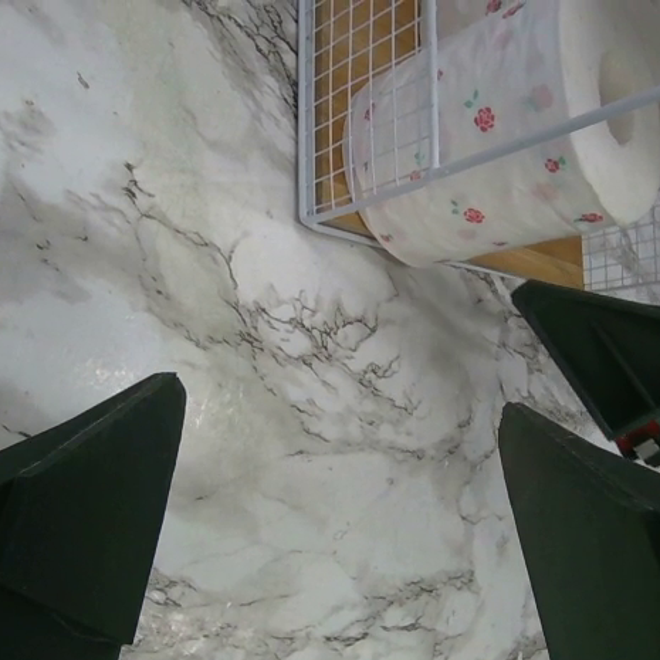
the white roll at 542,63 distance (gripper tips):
14.8cm
